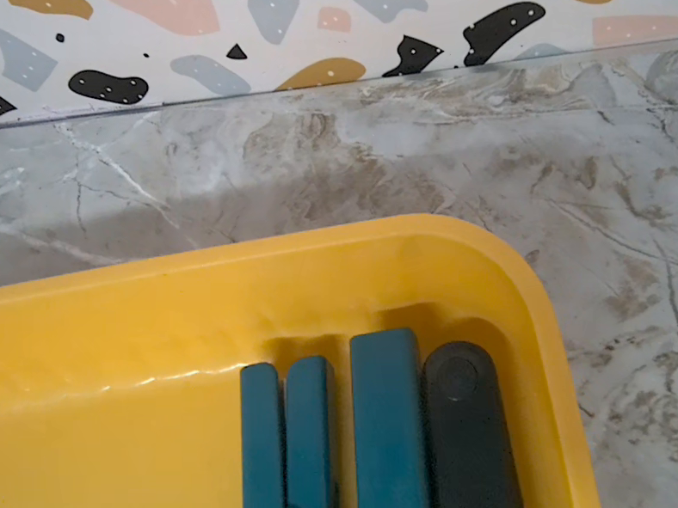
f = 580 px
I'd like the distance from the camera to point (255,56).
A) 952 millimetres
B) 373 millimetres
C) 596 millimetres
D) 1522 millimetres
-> B) 373 millimetres
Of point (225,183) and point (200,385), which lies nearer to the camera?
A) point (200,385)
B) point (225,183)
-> A) point (200,385)
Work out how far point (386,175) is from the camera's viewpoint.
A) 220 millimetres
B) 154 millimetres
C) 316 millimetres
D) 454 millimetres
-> C) 316 millimetres
